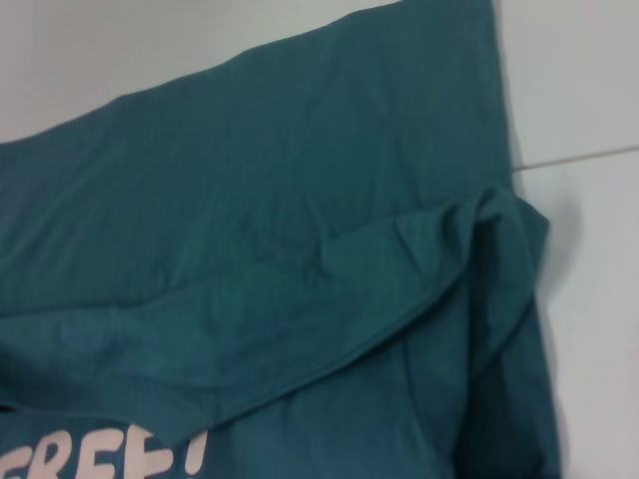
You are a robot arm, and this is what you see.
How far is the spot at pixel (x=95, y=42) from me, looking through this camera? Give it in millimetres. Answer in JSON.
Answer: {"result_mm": 716}
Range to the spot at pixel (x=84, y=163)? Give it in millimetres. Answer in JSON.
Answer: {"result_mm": 579}
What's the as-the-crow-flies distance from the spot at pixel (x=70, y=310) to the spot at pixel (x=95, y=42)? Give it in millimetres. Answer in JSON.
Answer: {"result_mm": 388}
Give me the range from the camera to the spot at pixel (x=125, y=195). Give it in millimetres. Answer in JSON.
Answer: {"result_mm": 520}
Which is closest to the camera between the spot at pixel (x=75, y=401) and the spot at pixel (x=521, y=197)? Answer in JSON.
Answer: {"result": "spot at pixel (x=521, y=197)"}
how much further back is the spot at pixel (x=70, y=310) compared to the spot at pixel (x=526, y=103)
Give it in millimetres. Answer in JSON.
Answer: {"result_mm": 86}
